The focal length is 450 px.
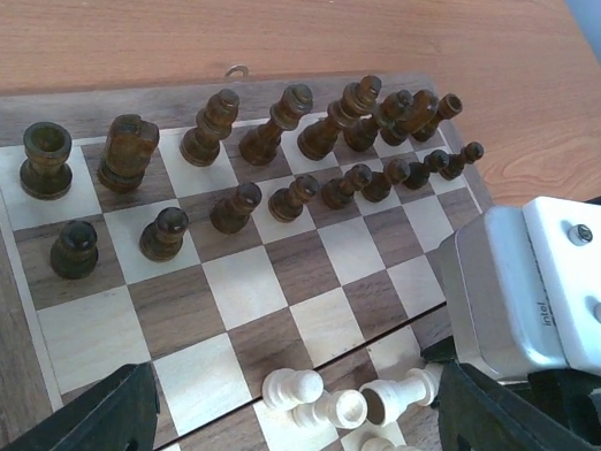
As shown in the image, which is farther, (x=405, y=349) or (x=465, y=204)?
(x=465, y=204)

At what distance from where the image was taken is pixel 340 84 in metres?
0.268

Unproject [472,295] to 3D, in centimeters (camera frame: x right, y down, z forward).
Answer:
(4.4, 1.8, 11.6)

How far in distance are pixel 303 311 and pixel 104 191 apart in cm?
9.6

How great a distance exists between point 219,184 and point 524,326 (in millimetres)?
139

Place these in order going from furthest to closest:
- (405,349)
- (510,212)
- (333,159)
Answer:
(333,159) → (405,349) → (510,212)

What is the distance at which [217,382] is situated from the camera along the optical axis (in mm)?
170

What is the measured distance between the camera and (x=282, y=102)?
18.5 centimetres

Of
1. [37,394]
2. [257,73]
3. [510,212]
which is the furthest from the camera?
[257,73]

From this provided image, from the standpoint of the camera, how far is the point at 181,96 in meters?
0.209

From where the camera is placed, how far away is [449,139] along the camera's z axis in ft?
0.978

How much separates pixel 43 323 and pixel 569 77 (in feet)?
1.770

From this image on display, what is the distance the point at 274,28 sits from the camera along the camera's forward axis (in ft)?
0.956

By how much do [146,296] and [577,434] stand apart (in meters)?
0.140

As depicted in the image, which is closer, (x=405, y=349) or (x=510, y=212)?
(x=510, y=212)

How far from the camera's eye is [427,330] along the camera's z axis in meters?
0.229

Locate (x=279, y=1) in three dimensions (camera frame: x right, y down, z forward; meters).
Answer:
(-0.014, -0.151, 0.302)

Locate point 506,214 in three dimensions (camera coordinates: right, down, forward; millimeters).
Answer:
(52, -3, 115)

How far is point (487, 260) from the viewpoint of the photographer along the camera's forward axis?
0.113m

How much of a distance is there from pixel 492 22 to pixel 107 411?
48.9 centimetres

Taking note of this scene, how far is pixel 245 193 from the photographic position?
176 mm

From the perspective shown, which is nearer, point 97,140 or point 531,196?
point 97,140

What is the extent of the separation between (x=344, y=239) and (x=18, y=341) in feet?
0.468
